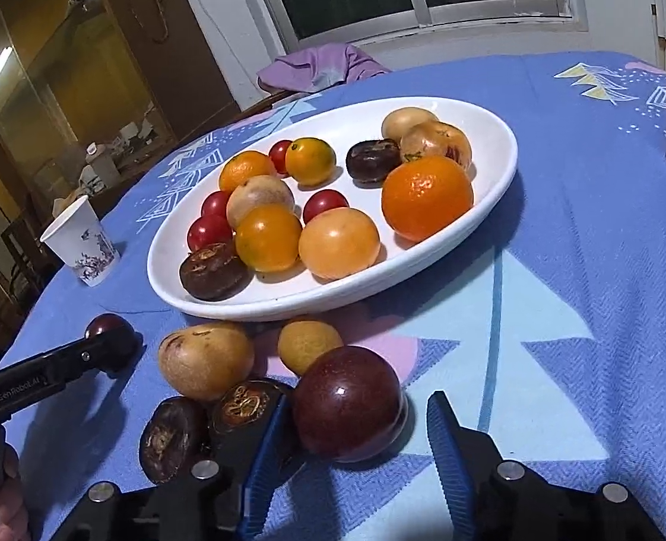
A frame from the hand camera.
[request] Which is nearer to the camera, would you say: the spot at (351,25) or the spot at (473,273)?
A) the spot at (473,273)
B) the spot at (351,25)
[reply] A
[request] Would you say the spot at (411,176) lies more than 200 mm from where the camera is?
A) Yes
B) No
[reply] B
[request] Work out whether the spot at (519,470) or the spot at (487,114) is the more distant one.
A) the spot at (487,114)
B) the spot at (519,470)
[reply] A
